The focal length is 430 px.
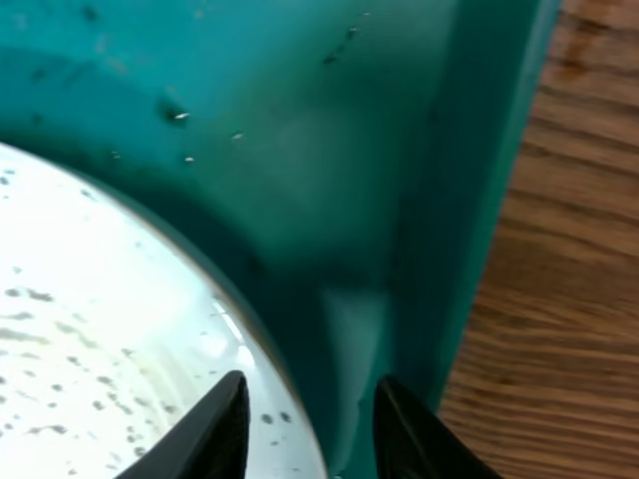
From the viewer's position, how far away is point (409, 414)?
7.2 centimetres

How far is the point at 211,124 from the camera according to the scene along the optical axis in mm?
95

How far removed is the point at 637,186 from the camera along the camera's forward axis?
0.307ft

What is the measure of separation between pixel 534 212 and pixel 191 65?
8.2 cm

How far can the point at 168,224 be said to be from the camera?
104 mm

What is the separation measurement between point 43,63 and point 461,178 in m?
0.097

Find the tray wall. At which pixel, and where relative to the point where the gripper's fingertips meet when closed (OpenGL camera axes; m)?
(459, 200), offset (0.033, 0.043, 0.001)

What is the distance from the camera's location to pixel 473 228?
0.097 metres

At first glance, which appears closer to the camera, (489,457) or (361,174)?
(361,174)

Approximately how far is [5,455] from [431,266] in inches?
5.42

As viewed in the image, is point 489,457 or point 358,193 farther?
point 489,457

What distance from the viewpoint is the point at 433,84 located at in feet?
0.293

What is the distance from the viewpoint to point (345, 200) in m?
0.097

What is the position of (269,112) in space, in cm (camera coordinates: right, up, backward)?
(-1.1, 2.8, -9.3)

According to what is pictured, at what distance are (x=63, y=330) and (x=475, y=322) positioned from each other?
10.7 cm

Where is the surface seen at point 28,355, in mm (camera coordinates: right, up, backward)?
(-80, -32, -117)

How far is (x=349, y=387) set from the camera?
0.113 meters
